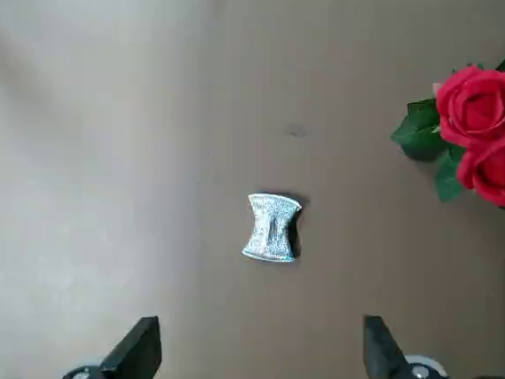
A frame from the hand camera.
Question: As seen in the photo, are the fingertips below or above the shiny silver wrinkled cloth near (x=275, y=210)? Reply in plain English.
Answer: The fingertips appear below the shiny silver wrinkled cloth near (x=275, y=210) in the photo.

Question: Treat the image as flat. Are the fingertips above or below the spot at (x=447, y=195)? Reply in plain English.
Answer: In the image, the fingertips are below the spot at (x=447, y=195).

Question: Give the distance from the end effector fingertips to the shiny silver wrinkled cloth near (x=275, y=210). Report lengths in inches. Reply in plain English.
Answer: Distance from the fingertips to the shiny silver wrinkled cloth: 17.3 inches.

